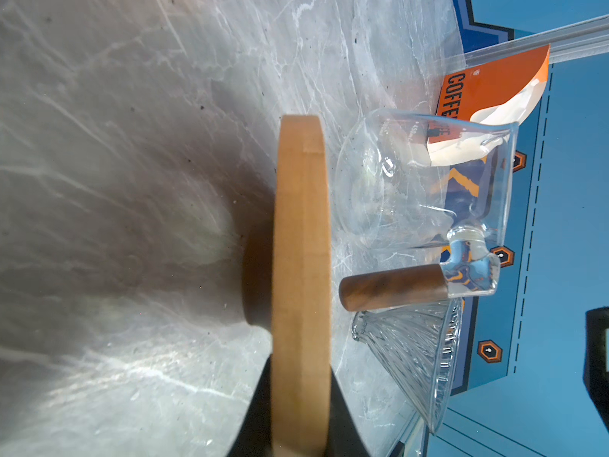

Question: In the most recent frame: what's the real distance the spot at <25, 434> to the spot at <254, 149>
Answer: approx 5.3 inches

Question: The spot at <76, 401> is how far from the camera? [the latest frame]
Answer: That's 3.6 inches.

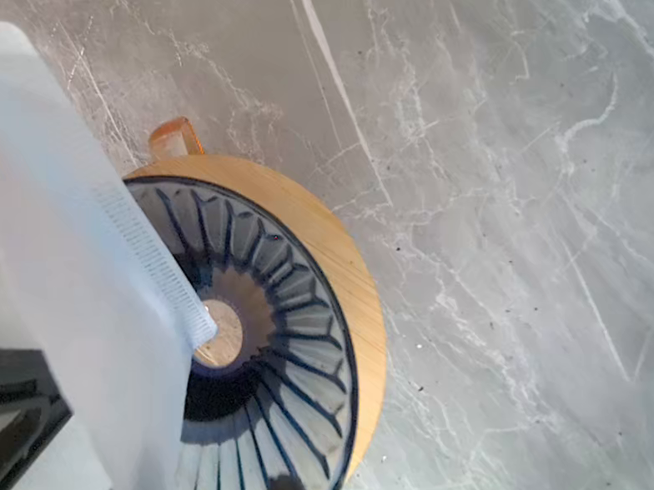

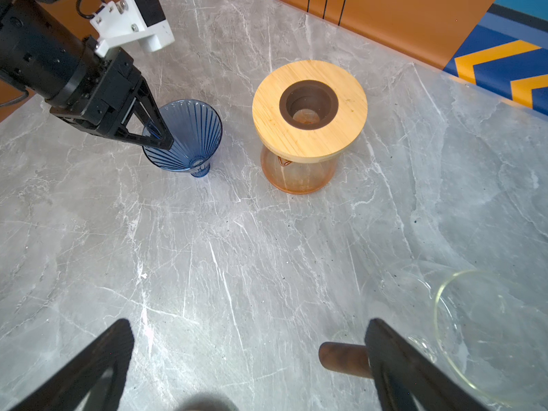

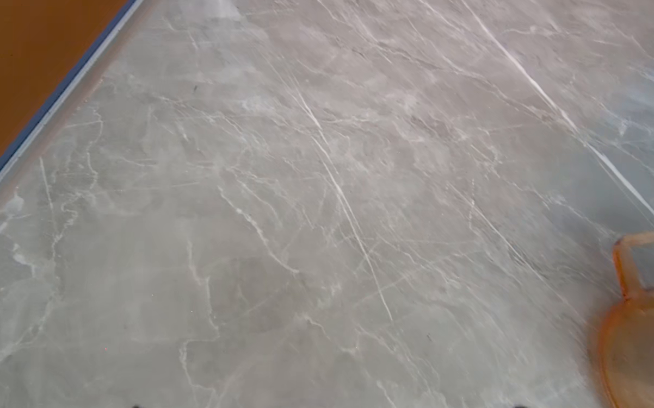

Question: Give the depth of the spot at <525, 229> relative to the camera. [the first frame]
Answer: 21.9 inches.

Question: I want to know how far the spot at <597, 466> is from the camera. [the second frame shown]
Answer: Estimated at 11.5 inches.

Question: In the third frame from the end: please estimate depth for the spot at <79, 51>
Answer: It's about 11.1 inches away.

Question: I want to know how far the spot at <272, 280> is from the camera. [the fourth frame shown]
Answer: Depth: 9.3 inches.

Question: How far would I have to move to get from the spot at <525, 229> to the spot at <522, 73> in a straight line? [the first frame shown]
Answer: Straight line: 12.8 inches.

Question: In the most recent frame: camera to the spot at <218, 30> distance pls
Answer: Around 13.6 inches.

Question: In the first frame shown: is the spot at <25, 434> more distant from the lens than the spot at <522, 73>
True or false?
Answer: False.

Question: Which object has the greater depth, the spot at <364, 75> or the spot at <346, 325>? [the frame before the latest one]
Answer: It would be the spot at <364, 75>.

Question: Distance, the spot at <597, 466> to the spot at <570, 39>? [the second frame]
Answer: The distance is about 7.3 inches.

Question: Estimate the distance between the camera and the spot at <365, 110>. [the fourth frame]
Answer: Approximately 12.1 inches.

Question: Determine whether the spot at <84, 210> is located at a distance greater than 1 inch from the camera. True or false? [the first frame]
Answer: True.

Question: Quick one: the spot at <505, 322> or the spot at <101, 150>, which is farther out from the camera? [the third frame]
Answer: The spot at <101, 150>, it's more distant.

